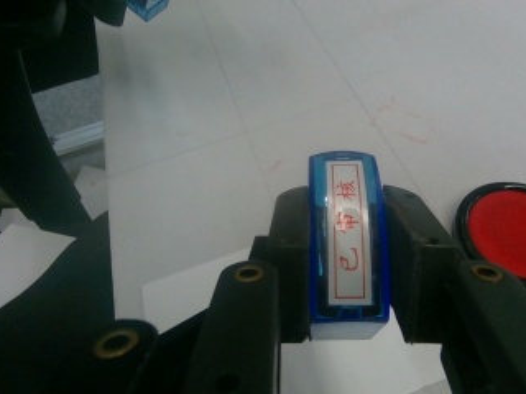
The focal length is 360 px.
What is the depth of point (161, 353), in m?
0.06
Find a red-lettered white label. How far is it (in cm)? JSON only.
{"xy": [346, 191], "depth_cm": 9.2}
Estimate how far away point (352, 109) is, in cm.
27.7
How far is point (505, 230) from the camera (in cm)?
20.1
